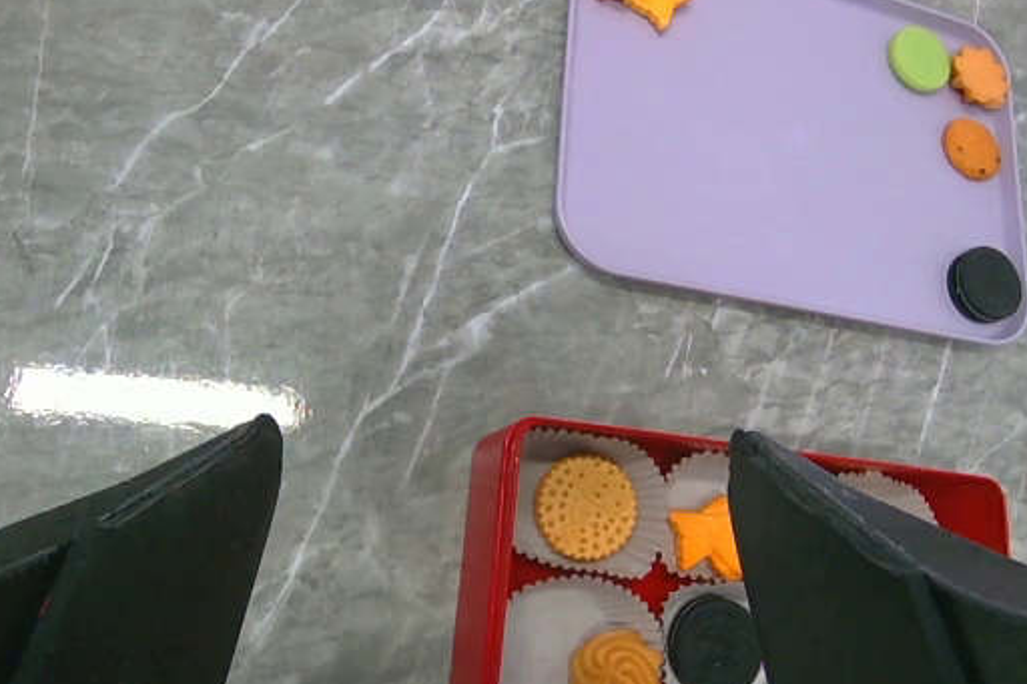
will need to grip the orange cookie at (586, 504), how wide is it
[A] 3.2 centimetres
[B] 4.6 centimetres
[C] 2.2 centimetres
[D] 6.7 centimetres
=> [B]
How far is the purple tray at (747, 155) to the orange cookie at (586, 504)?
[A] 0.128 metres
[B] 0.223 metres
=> [B]
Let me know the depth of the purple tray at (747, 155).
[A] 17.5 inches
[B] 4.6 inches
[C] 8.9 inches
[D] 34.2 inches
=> [A]
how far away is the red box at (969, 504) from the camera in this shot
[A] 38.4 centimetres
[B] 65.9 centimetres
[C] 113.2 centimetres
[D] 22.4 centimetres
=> [A]
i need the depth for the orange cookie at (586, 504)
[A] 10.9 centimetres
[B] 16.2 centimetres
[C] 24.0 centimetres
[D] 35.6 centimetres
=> [D]
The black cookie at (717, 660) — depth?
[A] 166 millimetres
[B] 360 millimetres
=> [B]
